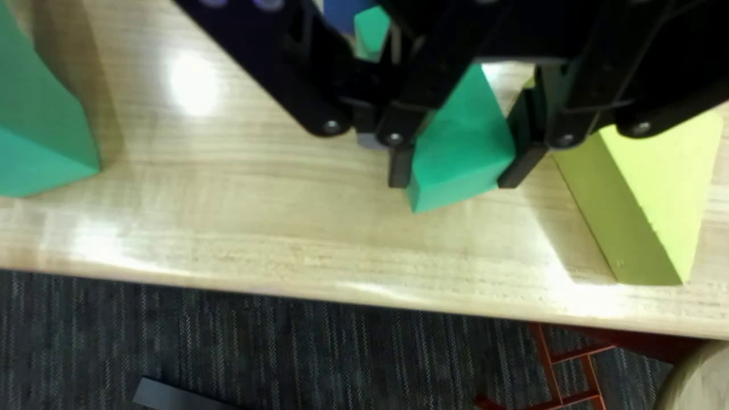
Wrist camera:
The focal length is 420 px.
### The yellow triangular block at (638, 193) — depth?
It's 7.8 inches away.

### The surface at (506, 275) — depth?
It's 9.0 inches away.

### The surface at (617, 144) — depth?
It's 7.8 inches away.

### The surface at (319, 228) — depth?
It's 9.0 inches away.

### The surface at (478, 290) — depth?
It's 9.0 inches away.

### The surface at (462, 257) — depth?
It's 9.1 inches away.

